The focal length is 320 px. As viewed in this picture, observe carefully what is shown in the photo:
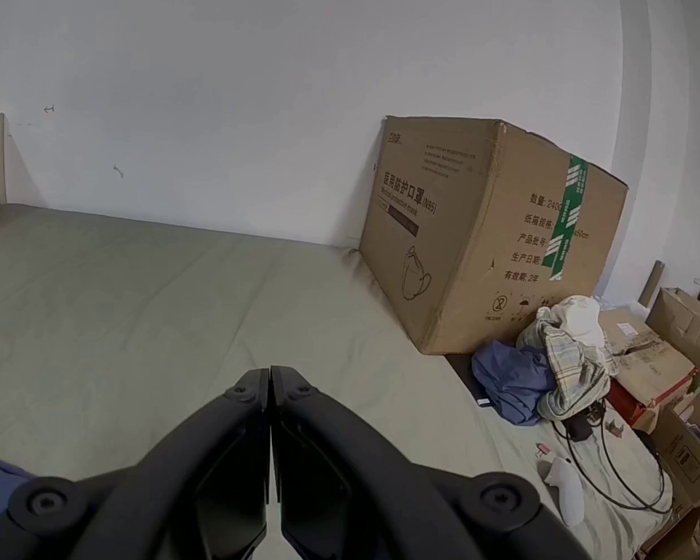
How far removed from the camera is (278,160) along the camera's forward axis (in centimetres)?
100.7

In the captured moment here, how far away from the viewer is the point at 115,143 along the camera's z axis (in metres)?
0.821

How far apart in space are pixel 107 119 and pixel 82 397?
37.83 inches

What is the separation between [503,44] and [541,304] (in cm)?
101.9

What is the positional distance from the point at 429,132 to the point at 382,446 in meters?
0.812

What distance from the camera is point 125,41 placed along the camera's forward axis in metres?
0.664

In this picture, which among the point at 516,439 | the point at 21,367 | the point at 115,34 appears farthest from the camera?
the point at 115,34

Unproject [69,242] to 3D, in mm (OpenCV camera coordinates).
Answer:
(-792, -80, 665)

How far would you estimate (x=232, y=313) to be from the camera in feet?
2.108

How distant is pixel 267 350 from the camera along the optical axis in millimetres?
573

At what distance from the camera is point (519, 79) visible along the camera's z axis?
1063 mm

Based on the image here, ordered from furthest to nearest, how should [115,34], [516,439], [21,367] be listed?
1. [115,34]
2. [516,439]
3. [21,367]

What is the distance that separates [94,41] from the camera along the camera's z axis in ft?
2.038

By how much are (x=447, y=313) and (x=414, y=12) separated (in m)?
1.012

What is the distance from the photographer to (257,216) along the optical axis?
1.081 meters

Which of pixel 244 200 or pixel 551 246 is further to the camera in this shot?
pixel 244 200

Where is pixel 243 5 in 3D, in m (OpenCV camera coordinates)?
(-0.297, -0.877, 0.726)

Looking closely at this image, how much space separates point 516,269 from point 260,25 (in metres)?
1.017

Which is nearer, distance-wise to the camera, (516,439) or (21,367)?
(21,367)

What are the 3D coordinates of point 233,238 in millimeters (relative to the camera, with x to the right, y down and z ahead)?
(-387, -136, 1013)

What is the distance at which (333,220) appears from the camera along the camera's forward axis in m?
1.159

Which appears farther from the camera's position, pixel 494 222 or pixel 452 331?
pixel 452 331

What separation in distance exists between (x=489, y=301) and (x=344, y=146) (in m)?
0.701
